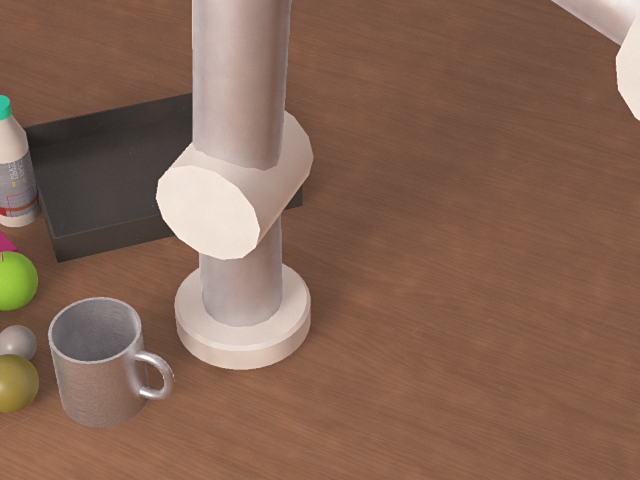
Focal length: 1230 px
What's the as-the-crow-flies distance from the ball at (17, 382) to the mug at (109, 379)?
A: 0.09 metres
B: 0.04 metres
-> A
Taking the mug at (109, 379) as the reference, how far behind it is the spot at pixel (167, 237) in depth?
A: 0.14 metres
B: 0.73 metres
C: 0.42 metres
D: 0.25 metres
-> D
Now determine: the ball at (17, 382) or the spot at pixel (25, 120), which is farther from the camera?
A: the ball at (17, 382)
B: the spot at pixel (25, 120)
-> B
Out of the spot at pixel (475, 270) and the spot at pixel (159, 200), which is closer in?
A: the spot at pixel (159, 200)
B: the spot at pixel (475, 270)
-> A
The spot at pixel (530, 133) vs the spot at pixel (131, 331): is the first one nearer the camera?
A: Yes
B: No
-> B
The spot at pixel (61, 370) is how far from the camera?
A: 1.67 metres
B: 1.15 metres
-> B
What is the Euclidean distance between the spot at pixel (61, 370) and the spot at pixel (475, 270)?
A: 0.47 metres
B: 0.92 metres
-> A
